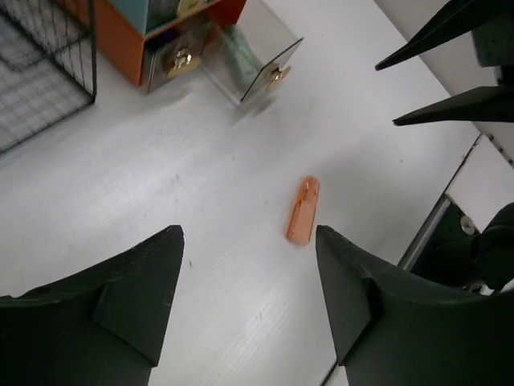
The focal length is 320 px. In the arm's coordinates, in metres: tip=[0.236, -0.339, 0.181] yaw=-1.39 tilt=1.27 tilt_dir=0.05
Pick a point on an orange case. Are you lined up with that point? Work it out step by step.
Orange case: at (303, 212)
Spot straight below the gripper: (182, 273)
Offset right in the picture ≈ 0.129 m
Offset up in the picture ≈ 0.073 m
Picture right, in the arm's axes = (cos(yaw), sin(yaw)) = (cos(-1.39), sin(-1.39)) = (0.180, -0.984)
Picture up, in the arm's axes = (-sin(yaw), cos(yaw)) = (0.984, 0.180)
Move = offset right × picture right + offset up × picture up = 0.129 × (0.180, -0.984) + 0.073 × (0.984, 0.180) = (0.095, -0.114) m
New position = tip + move = (0.236, -0.339) + (0.095, -0.114) = (0.331, -0.453) m
Distance to move = √(0.095² + (-0.114)²) = 0.148 m
Lined up (within 0.02 m)? 0.148 ≥ 0.02, so no
